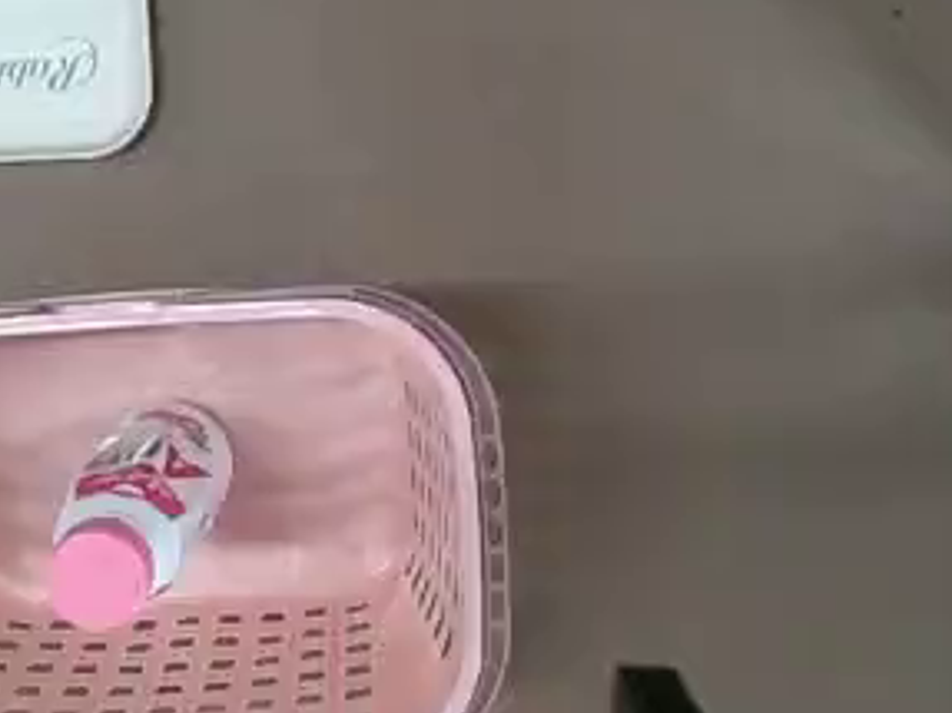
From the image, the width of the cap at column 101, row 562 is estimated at 3.7 centimetres.
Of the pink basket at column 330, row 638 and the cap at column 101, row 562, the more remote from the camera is the pink basket.
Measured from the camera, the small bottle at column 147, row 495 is 51.8 centimetres away.
